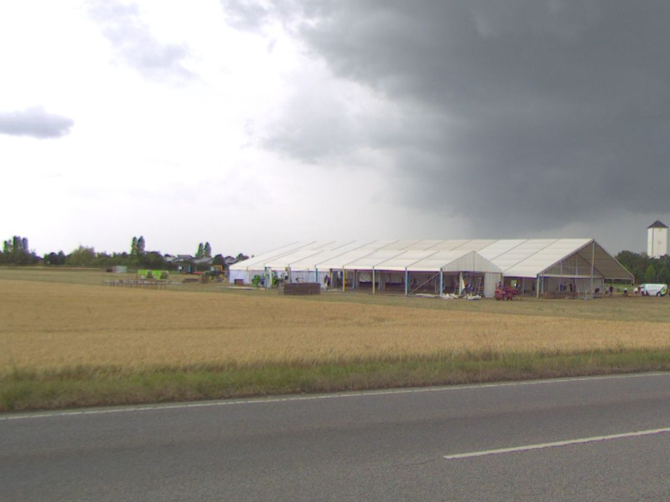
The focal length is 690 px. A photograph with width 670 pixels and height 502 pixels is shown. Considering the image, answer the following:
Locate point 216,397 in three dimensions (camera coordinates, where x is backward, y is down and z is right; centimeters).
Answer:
(-914, 182, -148)

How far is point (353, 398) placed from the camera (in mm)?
8975

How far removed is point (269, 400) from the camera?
8.97 m

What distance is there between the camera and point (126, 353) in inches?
530

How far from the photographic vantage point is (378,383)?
10.3m

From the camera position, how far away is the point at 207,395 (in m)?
9.30

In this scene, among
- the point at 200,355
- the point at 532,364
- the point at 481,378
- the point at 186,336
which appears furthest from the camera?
the point at 186,336

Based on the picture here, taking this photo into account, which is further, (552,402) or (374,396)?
(374,396)

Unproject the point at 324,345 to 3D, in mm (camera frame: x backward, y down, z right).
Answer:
(-14818, 1941, -189)

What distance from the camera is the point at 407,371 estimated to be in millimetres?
10844

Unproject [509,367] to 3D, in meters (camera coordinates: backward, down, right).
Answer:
(-11.45, 1.92, 3.00)

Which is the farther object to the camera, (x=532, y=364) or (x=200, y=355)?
(x=200, y=355)

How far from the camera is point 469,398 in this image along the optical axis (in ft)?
28.7

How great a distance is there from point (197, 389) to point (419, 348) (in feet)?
21.1

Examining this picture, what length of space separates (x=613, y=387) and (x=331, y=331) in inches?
367

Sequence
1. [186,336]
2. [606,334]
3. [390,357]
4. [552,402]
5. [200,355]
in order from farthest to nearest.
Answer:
[606,334]
[186,336]
[200,355]
[390,357]
[552,402]

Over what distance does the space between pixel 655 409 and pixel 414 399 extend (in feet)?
10.00

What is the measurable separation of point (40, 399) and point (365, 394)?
3.97m

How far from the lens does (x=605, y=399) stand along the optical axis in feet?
28.0

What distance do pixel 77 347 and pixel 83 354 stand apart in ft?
2.64

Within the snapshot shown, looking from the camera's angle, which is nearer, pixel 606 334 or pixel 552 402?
pixel 552 402

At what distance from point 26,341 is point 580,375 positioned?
36.3ft

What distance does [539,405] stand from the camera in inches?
327
